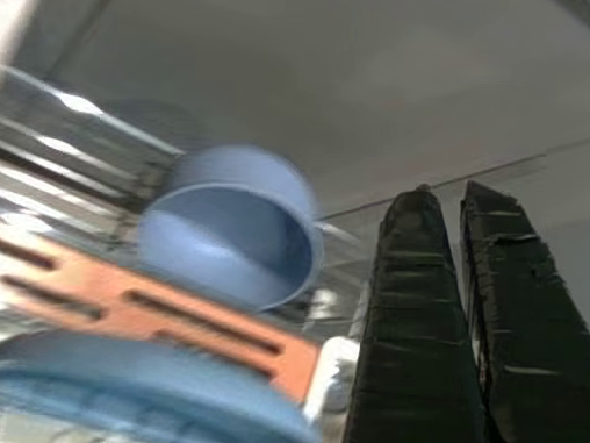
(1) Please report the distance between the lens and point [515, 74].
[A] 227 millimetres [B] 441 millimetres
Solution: [B]
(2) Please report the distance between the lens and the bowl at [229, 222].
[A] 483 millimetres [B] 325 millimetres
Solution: [A]
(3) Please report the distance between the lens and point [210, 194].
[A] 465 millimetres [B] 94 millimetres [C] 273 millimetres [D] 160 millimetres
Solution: [A]
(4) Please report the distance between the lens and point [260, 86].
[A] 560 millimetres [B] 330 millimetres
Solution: [A]
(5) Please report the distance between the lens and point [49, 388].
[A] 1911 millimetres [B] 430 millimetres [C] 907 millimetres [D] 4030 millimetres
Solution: [B]
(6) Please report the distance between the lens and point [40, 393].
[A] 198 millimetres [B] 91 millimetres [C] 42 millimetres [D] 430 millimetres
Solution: [D]
